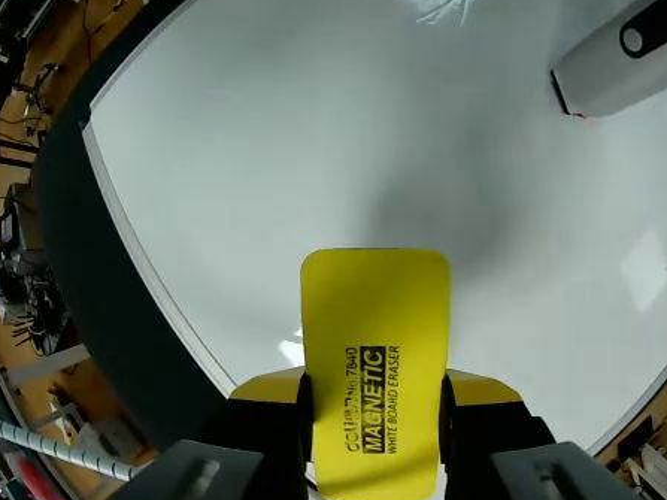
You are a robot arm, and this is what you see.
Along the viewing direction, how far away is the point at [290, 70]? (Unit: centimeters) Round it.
20 centimeters.
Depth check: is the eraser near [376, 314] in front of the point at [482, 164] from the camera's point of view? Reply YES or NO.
YES.
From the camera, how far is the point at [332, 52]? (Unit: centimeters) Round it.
19 centimeters, roughly.
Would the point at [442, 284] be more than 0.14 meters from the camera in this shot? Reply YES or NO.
NO.
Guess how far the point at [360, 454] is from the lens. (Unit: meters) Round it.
0.09 meters, roughly.
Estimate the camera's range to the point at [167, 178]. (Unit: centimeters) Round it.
Close to 22 centimeters.
